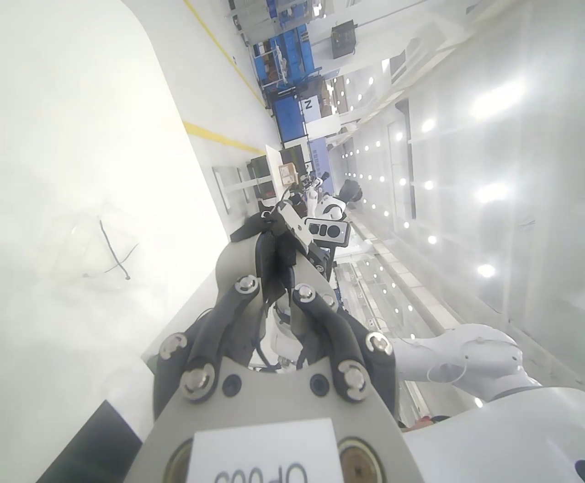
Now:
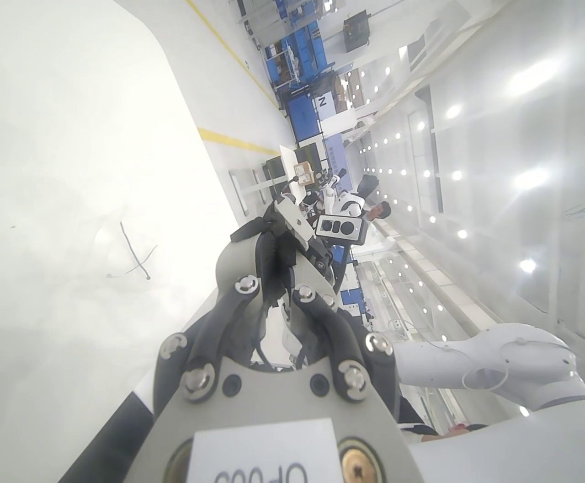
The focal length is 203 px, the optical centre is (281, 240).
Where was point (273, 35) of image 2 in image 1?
[262, 34]
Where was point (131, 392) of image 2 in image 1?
[104, 400]
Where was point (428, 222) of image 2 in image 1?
[402, 227]
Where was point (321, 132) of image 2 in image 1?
[306, 135]
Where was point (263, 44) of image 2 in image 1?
[251, 41]
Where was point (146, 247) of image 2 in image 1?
[127, 245]
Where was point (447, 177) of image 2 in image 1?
[421, 186]
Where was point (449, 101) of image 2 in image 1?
[425, 116]
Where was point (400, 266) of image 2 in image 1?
[375, 268]
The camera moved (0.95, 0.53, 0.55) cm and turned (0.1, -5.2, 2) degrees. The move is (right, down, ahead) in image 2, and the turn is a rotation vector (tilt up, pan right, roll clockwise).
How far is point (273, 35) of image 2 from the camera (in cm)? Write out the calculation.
In image 1: (262, 34)
Lens distortion: small
With the camera's turn undone = (262, 34) rotated by (-0.1, 5.2, -2) degrees = (273, 36)
Parallax in y = 36 - 35 = 1 px, too small to triangulate
Depth ≈ 430.1 cm
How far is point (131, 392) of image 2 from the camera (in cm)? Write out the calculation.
In image 1: (104, 400)
Lens distortion: small
With the camera's turn undone = (104, 400) rotated by (-0.1, 5.2, -2) degrees = (139, 395)
Parallax in x = 139 - 131 = 8 px, too small to triangulate
Depth ≈ 26.3 cm
